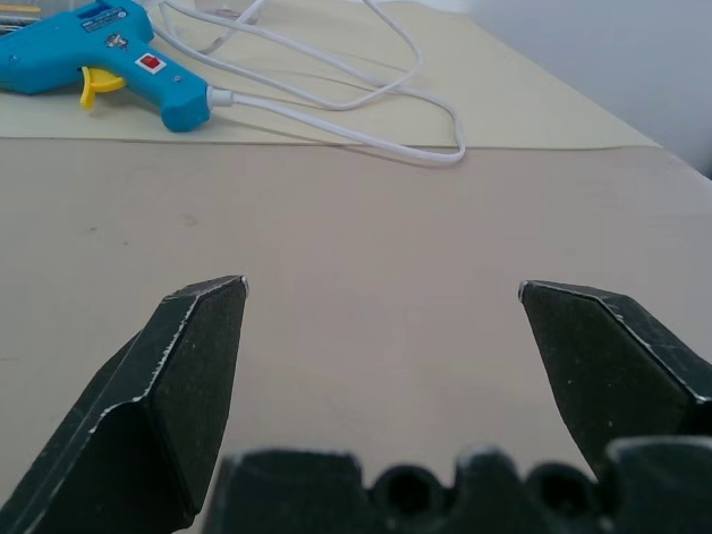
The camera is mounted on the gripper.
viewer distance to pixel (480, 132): 349 millimeters
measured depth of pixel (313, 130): 301 millimeters
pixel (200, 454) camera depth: 68 millimeters
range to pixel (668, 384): 61 millimeters
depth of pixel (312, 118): 304 millimeters
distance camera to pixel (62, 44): 257 millimeters
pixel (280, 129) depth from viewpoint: 294 millimeters
